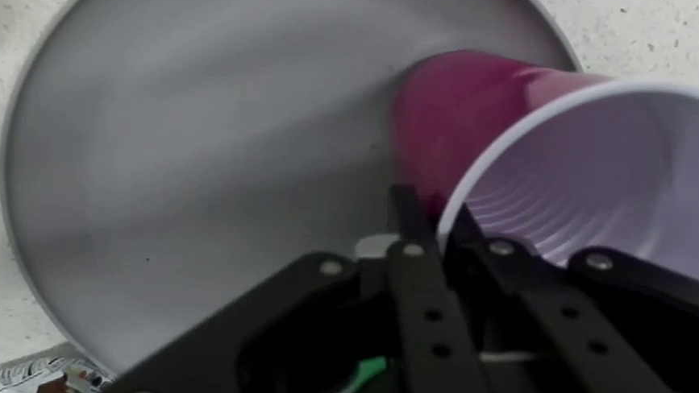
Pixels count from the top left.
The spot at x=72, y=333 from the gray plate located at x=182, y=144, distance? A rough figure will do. 11 centimeters
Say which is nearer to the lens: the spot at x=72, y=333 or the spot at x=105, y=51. The spot at x=105, y=51
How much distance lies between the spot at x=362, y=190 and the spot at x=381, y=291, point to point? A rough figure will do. 16 centimeters
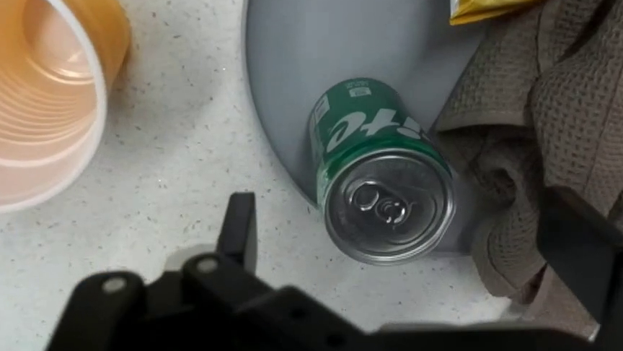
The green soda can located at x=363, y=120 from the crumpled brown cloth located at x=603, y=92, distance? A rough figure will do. 11 centimeters
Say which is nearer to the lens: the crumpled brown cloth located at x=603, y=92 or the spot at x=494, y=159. The crumpled brown cloth located at x=603, y=92
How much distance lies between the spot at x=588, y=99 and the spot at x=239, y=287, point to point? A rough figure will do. 20 centimeters
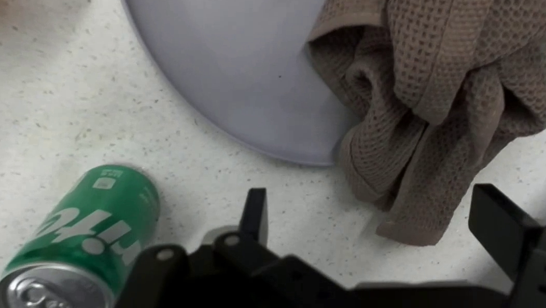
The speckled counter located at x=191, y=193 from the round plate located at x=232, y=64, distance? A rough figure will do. 10 centimeters
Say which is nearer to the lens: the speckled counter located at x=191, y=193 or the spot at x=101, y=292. The spot at x=101, y=292
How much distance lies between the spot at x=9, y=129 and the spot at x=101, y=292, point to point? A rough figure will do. 14 centimeters
